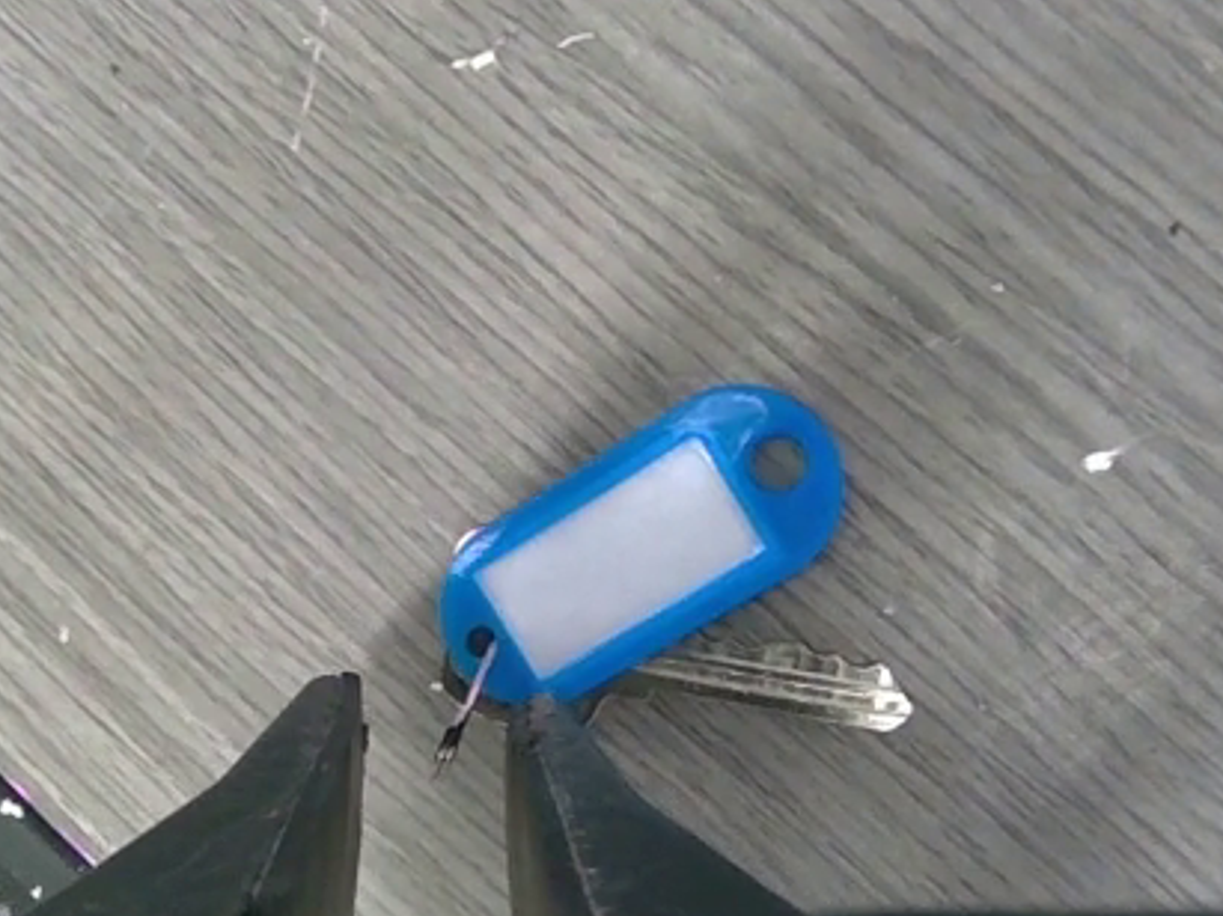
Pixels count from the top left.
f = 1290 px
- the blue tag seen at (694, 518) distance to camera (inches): 5.6
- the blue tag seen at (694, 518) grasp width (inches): 0.9
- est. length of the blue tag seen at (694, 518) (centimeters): 4.9
